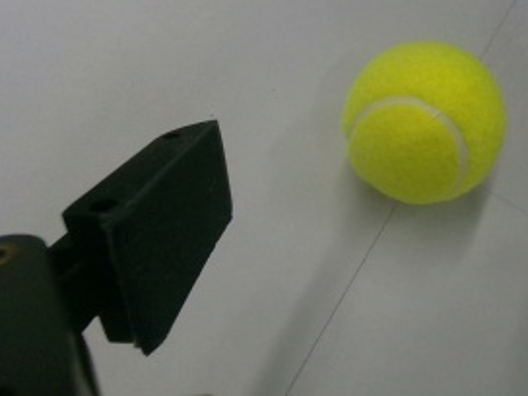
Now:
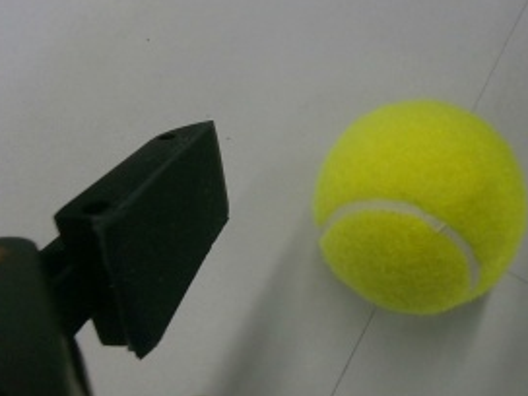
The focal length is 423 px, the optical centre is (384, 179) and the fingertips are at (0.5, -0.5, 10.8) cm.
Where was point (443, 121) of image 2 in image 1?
[441, 48]
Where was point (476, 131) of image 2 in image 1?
[464, 55]
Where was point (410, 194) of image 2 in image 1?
[415, 90]
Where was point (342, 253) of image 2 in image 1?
[365, 142]
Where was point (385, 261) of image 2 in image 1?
[397, 140]
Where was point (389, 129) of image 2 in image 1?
[400, 53]
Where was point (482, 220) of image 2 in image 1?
[467, 110]
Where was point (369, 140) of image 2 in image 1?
[386, 61]
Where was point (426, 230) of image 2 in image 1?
[426, 115]
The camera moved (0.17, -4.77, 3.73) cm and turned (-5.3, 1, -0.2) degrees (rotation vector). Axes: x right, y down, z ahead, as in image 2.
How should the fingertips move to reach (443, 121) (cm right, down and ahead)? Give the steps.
Match in image 1: (441, 48)
Lens distortion: small
With the camera's turn undone = (441, 48) rotated by (5.3, -1, 0.2) degrees = (436, 4)
Shift in y = 4 - 121 = -117 px
Pixels from centre = 4 - 179 = -175 px
Depth = (focal length · move down - pixels from centre · move ahead) / shift = (423 · (-4.77) - (-175) · 3.73) / (-117) = (-2017.71 - (-652.75)) / (-117) = -1364.96 / (-117) = 11.7 cm
Right of the camera = (x - centre x) · depth / focal length = (443 - 384) · 11.7 / 423 = 1.6 cm
Down from the camera = (y - centre y) · depth / focal length = (121 - 179) · 11.7 / 423 = -1.6 cm
Offset = (right, down, depth) - fingertips = (1.6, -1.6, 11.7) - (0.5, -0.5, 10.8) = (1.1, -1.1, 0.9) cm
If I closed now, would that point be between the fingertips? maybe
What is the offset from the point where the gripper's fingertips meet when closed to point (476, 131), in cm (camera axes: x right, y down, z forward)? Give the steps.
Match in image 1: (464, 55)
Lens distortion: small
With the camera's turn undone = (464, 55) rotated by (5.3, -1, 0.2) degrees = (459, 12)
Shift in y = 12 - 131 = -119 px
Pixels from centre = 12 - 179 = -167 px
Depth = (focal length · move down - pixels from centre · move ahead) / shift = (423 · (-4.77) - (-167) · 3.73) / (-119) = (-2017.71 - (-622.91)) / (-119) = -1394.8 / (-119) = 11.7 cm
Right of the camera = (x - centre x) · depth / focal length = (476 - 384) · 11.7 / 423 = 2.5 cm
Down from the camera = (y - centre y) · depth / focal length = (131 - 179) · 11.7 / 423 = -1.3 cm
Offset = (right, down, depth) - fingertips = (2.5, -1.3, 11.7) - (0.5, -0.5, 10.8) = (2.0, -0.8, 0.9) cm
If I closed now, would that point be between the fingertips? maybe
